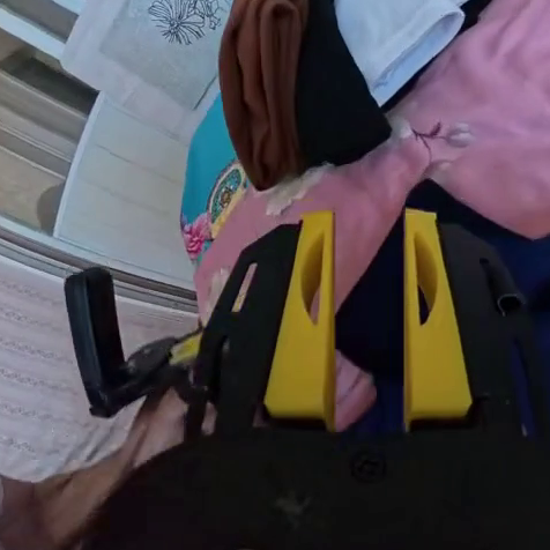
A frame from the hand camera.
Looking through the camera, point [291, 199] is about 37.5 cm away.
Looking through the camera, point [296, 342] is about 7.8 cm away.
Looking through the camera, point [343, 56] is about 22.1 cm away.
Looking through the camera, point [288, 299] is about 8.7 cm away.
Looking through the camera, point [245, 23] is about 21.8 cm away.
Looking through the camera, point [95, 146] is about 100.3 cm away.
